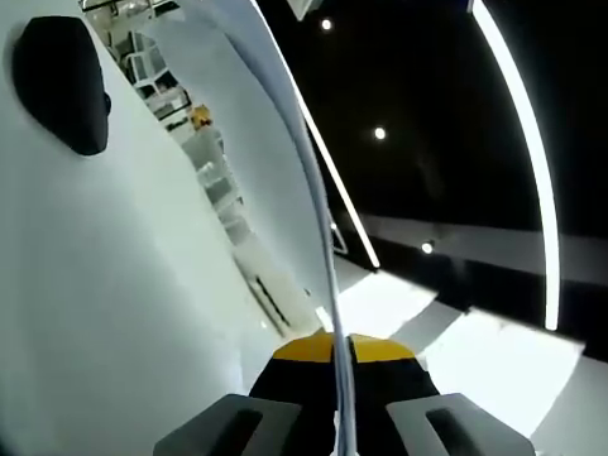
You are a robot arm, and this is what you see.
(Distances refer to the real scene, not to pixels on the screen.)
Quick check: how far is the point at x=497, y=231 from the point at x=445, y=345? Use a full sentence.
The point at x=445, y=345 lies at a distance from the point at x=497, y=231 of about 1.51 metres.
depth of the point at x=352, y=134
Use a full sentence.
In this image, the depth of the point at x=352, y=134 is roughly 3.57 metres.
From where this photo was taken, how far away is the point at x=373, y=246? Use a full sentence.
Relative to the camera, the point at x=373, y=246 sits at a depth of 4.83 metres.
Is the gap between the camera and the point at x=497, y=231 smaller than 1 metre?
nope
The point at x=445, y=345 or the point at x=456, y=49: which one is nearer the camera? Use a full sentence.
The nearer to the camera, of the point at x=445, y=345 and the point at x=456, y=49, is the point at x=456, y=49.
